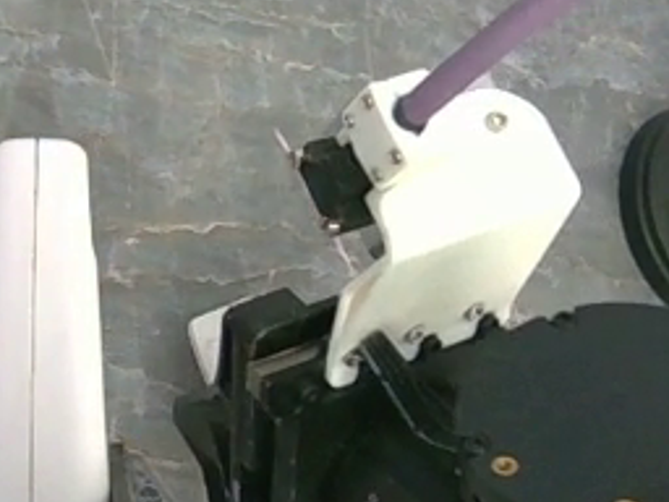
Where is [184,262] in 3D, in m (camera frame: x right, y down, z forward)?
(-0.061, 0.005, 0.449)

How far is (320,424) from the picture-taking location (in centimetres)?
30.2

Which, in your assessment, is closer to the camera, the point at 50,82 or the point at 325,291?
the point at 50,82

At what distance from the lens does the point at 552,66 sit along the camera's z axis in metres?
0.586

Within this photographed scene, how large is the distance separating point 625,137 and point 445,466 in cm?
33.8

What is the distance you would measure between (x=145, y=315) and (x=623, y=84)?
29.2 cm

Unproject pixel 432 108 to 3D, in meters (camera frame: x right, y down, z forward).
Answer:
(0.021, -0.033, 0.281)

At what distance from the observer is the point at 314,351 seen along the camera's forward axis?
308 millimetres

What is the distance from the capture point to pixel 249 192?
0.474 metres

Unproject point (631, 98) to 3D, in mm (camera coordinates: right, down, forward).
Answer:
(139, -73, 610)

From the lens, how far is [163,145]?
457mm

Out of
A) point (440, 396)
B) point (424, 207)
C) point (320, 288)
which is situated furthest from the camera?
point (320, 288)

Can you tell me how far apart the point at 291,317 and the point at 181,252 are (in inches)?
5.95

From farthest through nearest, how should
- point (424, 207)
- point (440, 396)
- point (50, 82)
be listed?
point (50, 82), point (440, 396), point (424, 207)

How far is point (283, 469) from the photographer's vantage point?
309 mm

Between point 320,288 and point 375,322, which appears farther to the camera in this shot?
point 320,288

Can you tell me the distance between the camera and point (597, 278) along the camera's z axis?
0.568 metres

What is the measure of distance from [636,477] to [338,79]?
33.0cm

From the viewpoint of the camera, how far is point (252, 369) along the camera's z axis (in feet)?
0.992

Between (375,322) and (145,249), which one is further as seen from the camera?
(145,249)

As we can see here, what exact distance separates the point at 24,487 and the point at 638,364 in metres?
0.145

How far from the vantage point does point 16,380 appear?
0.126 meters

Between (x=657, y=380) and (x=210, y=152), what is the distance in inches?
10.81
